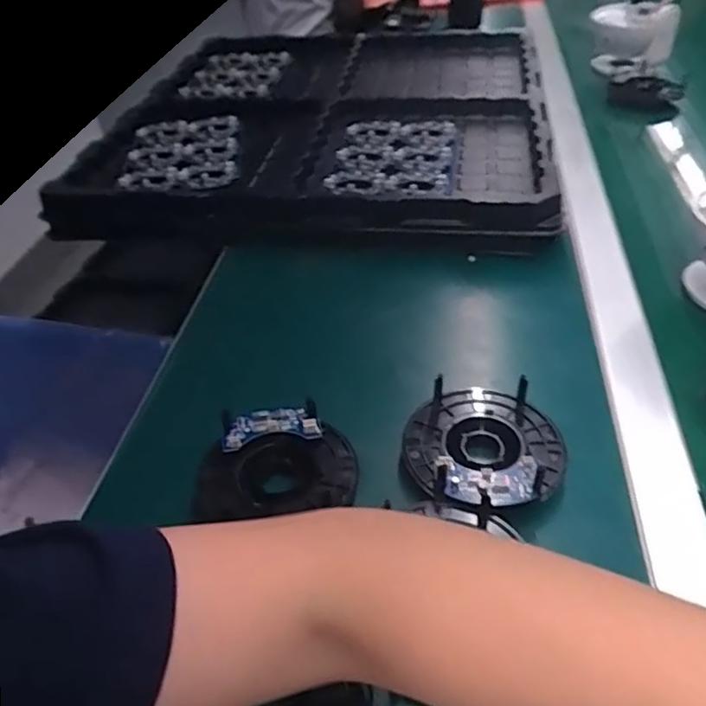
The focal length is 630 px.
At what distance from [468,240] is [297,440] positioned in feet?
0.923

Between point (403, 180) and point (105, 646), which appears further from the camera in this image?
point (403, 180)

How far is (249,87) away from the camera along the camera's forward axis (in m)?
0.871

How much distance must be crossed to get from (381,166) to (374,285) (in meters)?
0.139

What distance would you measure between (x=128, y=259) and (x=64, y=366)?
0.510 metres

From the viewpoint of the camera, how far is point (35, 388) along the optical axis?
86.5cm

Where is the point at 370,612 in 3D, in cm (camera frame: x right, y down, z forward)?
(0.6, 8.4, 20.5)

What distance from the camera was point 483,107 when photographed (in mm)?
814

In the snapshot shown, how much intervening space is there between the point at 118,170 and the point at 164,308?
1.706 feet

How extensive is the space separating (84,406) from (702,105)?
1.085m

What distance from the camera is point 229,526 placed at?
23.0cm

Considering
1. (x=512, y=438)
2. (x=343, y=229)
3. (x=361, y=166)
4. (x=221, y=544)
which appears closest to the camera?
(x=221, y=544)

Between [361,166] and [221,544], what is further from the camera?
[361,166]

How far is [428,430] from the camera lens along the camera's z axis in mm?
425

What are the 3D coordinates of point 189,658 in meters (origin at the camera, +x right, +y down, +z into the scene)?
(-0.051, 0.096, 0.199)

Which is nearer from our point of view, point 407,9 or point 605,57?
point 605,57

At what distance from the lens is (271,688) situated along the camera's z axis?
217 mm

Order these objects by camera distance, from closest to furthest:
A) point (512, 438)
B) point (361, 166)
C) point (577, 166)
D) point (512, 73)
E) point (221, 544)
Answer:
1. point (221, 544)
2. point (512, 438)
3. point (361, 166)
4. point (577, 166)
5. point (512, 73)

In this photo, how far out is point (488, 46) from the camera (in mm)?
950

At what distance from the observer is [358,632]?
0.674ft

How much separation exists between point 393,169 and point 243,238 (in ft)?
0.594

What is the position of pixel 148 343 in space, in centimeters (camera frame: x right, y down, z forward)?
(-25.5, -1.1, 78.9)

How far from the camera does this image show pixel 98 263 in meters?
1.345
